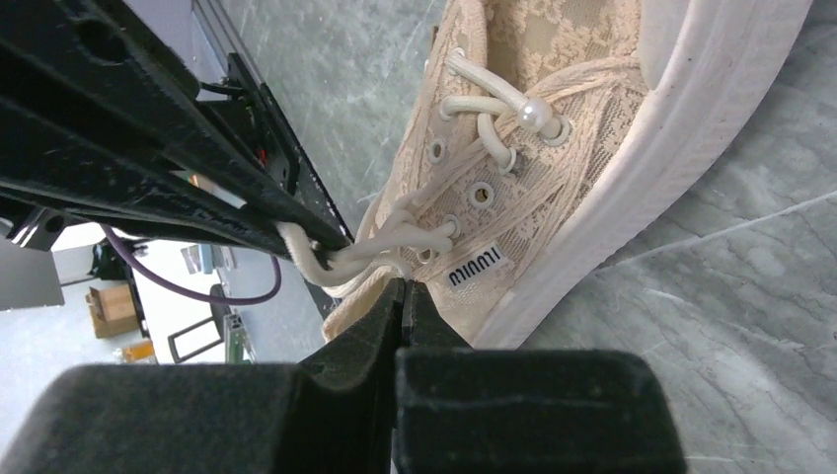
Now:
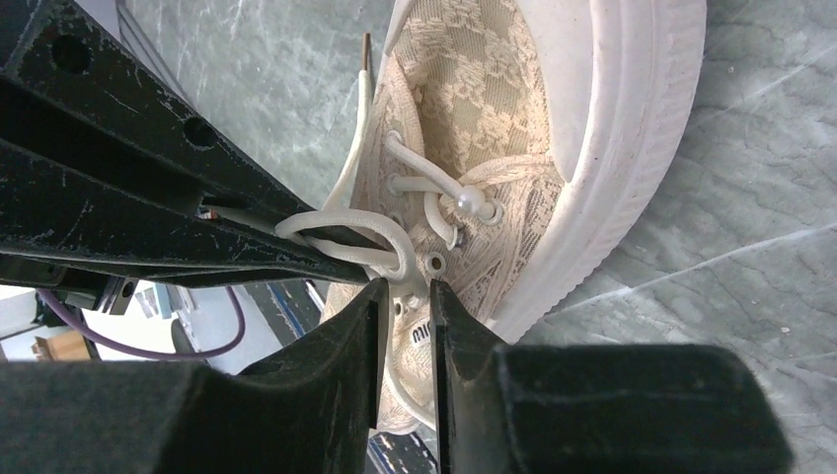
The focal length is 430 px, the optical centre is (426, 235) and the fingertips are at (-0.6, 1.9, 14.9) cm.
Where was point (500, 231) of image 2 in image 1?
[565, 151]
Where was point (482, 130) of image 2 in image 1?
[555, 49]
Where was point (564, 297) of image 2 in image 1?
[621, 247]
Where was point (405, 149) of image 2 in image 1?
[467, 63]
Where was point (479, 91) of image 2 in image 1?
[557, 4]
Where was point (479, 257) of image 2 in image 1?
[537, 183]
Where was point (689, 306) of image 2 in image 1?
[769, 257]
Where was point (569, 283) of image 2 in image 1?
[631, 226]
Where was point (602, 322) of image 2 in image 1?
[662, 277]
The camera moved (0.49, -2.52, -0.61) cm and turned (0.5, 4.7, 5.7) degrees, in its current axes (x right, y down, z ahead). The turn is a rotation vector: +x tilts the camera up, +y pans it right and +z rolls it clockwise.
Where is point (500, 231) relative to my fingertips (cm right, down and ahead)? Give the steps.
In image 1: (565, 151)
Lens distortion: small
With the camera's turn undone = (565, 151) rotated by (-0.5, -4.7, -5.7) degrees = (518, 145)
Disparity in y = 145 - 231 = -86 px
Pixels from centre = 145 - 235 = -90 px
Depth = (focal length · move down - pixels from centre · move ahead) / disparity = (430 · (-2.52) - (-90) · (-0.61)) / (-86) = (-1083.6 - 54.9) / (-86) = -1138.5 / (-86) = 13.2 cm
Right of the camera = (x - centre x) · depth / focal length = (500 - 426) · 13.2 / 430 = 2.3 cm
Down from the camera = (y - centre y) · depth / focal length = (231 - 235) · 13.2 / 430 = -0.1 cm
Offset = (right, down, depth) - fingertips = (2.3, -0.1, 13.2) - (-0.6, 1.9, 14.9) = (2.9, -2.0, -1.7) cm
Between the fingers? no
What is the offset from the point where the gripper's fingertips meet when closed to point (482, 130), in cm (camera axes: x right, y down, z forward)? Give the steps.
In image 1: (555, 49)
Lens distortion: small
With the camera's turn undone = (555, 49) rotated by (-0.5, -4.7, -5.7) degrees = (499, 47)
Disparity in y = 47 - 130 = -83 px
Pixels from centre = 47 - 235 = -188 px
Depth = (focal length · move down - pixels from centre · move ahead) / disparity = (430 · (-2.52) - (-188) · (-0.61)) / (-83) = (-1083.6 - 114.68) / (-83) = -1198.28 / (-83) = 14.4 cm
Right of the camera = (x - centre x) · depth / focal length = (482 - 426) · 14.4 / 430 = 1.9 cm
Down from the camera = (y - centre y) · depth / focal length = (130 - 235) · 14.4 / 430 = -3.5 cm
Offset = (right, down, depth) - fingertips = (1.9, -3.5, 14.4) - (-0.6, 1.9, 14.9) = (2.5, -5.4, -0.5) cm
Between the fingers? no
